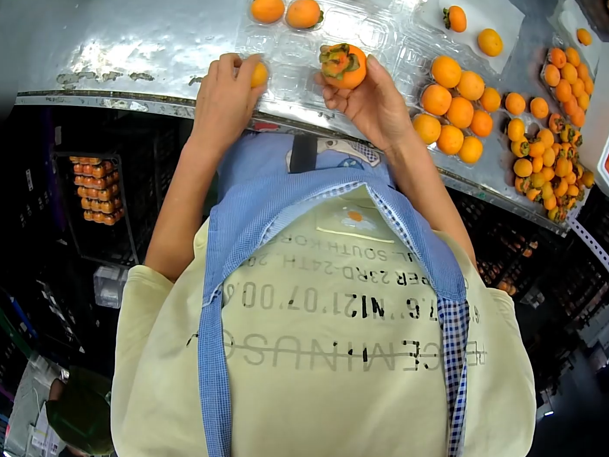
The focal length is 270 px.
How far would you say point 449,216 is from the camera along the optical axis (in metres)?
0.310

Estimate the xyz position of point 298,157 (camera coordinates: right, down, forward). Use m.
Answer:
(-0.007, -0.086, 0.314)

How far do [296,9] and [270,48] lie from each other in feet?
0.262

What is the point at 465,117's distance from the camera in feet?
1.169

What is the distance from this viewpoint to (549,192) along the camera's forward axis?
18.17 inches

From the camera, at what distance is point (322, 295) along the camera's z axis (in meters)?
0.159

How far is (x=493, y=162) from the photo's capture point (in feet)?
1.455

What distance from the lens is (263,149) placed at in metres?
0.338

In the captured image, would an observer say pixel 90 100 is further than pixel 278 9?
Yes

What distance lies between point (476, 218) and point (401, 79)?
968mm

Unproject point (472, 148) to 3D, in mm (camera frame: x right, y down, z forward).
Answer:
(293, -137, 383)

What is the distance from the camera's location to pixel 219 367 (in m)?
0.136

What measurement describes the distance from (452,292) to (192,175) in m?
0.290

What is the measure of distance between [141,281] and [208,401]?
17.1cm

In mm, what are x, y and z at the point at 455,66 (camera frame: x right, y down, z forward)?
(237, -252, 311)

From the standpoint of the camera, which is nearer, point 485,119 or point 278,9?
point 278,9

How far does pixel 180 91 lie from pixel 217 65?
0.354 ft

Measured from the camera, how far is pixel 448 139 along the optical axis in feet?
1.245

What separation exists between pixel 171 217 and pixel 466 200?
126.7 cm

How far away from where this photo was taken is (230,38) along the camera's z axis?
1.027ft
